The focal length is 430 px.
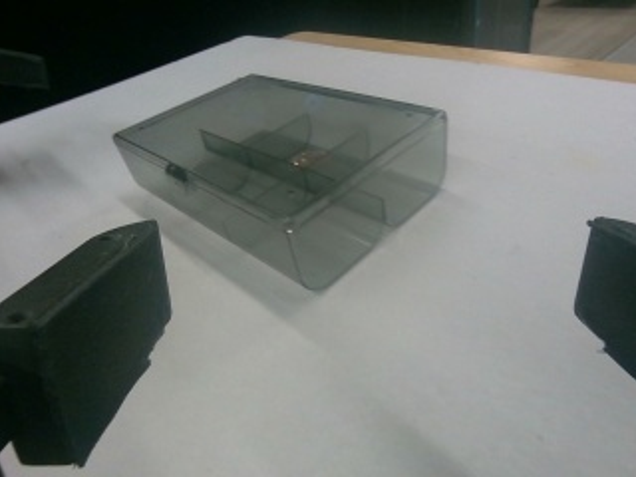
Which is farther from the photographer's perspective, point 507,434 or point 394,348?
point 394,348

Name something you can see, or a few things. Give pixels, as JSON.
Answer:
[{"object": "box", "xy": [289, 150]}]

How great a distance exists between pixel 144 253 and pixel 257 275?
0.150 metres

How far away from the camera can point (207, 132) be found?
1.120ft

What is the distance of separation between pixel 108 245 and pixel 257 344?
0.124 metres

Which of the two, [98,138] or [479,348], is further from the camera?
[98,138]

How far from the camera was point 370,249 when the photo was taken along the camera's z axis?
23.3 centimetres

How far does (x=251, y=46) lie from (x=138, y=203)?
1.307 feet

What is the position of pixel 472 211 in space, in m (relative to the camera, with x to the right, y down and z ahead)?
(0.088, -0.015, 0.243)

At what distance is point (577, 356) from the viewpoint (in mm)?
162

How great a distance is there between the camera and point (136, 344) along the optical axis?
82 mm

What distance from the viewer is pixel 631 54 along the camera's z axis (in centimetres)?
208.2

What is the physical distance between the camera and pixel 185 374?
190mm

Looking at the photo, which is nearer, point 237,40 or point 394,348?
point 394,348

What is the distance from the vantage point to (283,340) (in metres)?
0.195

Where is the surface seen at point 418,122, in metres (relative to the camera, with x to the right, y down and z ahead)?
(0.060, -0.069, 0.253)

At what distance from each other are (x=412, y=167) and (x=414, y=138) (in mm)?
16

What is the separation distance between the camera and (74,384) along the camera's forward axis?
66 mm
